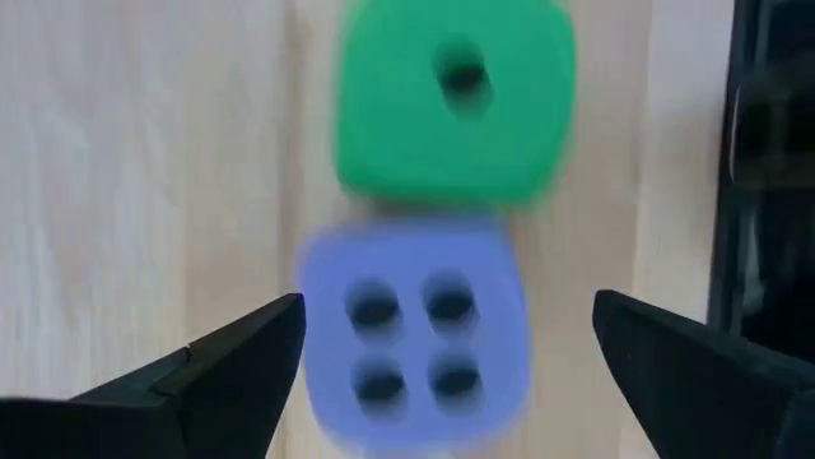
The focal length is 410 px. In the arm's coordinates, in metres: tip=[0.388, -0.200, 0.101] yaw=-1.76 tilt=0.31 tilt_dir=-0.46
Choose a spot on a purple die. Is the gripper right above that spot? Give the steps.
Purple die: pixel (414, 333)
Going straight down, the gripper lands at: (439, 293)
Offset right in the image ≈ -0.008 m
Offset up in the image ≈ -0.013 m
Image right, in the arm's axes = (cos(yaw), sin(yaw)) = (cos(-1.76), sin(-1.76)) = (-0.188, -0.982)
Image up, in the arm's axes = (-sin(yaw), cos(yaw)) = (0.982, -0.188)
Move = offset right · image right + offset up · image up = -0.008 · (-0.188, -0.982) + (-0.013) · (0.982, -0.188) = (-0.011, 0.010) m
Target = tip + move = (0.388, -0.200) + (-0.011, 0.010) = (0.377, -0.190) m
Distance to move = √((-0.011)² + 0.010²) = 0.015 m
Lined up (within 0.02 m)? 0.015 < 0.02, so yes
